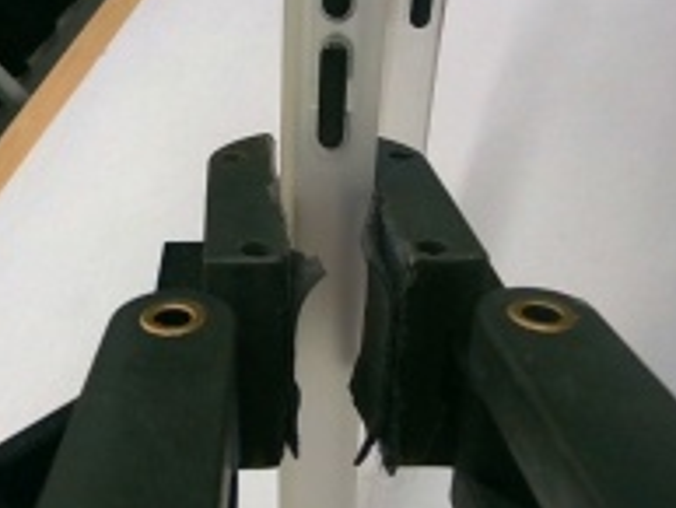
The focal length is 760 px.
Looking at the point at (194, 166) and the point at (586, 408), the camera sits closer to the point at (586, 408).
The distance between the lens and the point at (50, 211) is 16.2 inches.
The 3D distance between the point at (502, 499) and the point at (50, 211) comes to 14.8 inches.
Comparing how far the point at (131, 22) and the point at (362, 254) are from the camera, the farther is the point at (131, 22).
From the camera, the point at (12, 366) is more distant than the point at (502, 499) by 10.1 inches.
